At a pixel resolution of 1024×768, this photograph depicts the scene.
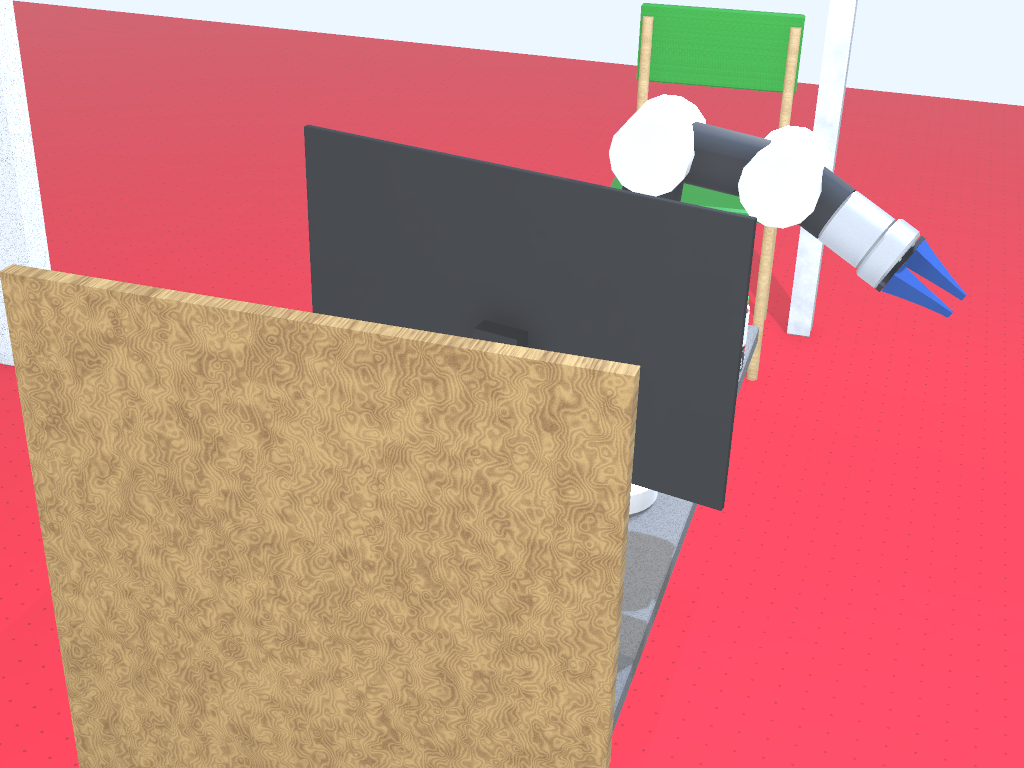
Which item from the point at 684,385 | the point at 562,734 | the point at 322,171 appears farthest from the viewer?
the point at 322,171

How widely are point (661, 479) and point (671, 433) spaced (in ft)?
0.197

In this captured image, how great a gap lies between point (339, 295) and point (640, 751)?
1.094 meters

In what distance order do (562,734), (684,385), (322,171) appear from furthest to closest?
1. (322,171)
2. (684,385)
3. (562,734)

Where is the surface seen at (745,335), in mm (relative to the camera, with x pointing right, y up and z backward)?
(343, 71, -2017)

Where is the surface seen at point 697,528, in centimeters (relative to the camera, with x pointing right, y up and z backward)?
(39.6, -30.8, -292.7)

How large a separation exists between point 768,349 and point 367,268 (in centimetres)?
229.5

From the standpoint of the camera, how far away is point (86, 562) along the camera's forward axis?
55.27 inches

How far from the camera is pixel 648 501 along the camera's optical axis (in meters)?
1.696

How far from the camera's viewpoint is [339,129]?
17.553 feet

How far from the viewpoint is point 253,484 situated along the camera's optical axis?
1289 millimetres

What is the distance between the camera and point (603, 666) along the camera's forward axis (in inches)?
49.49

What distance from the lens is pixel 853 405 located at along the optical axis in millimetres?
3436

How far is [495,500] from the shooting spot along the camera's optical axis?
1.212 meters

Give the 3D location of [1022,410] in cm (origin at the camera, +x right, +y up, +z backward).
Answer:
(127.9, -6.6, -343.5)

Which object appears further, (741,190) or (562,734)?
(741,190)

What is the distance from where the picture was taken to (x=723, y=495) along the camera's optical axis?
4.795 ft

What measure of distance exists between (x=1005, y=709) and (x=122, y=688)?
163.5 cm

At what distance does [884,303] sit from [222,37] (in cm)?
386.6

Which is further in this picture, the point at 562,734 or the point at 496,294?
the point at 496,294

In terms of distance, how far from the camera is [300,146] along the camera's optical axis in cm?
515.2

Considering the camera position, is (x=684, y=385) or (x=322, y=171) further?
(x=322, y=171)

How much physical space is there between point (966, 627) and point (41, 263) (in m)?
2.305
